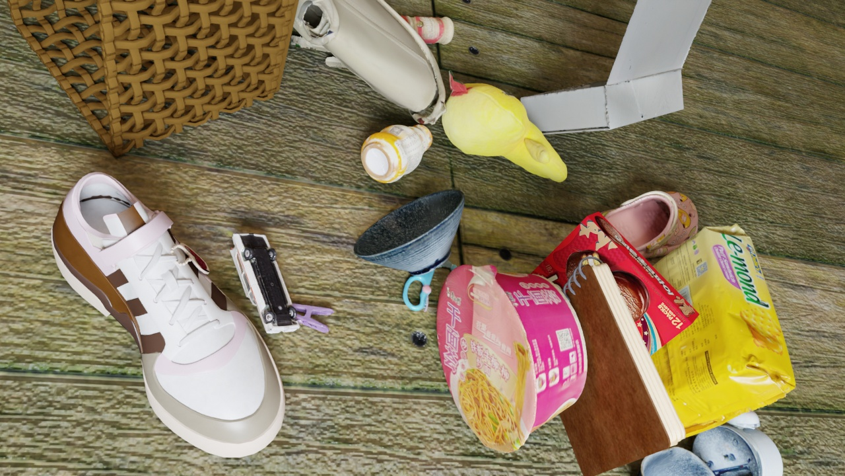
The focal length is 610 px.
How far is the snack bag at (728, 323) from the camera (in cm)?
68.6
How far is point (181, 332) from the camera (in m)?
0.48
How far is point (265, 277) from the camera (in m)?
0.60
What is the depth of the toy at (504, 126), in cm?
81.3
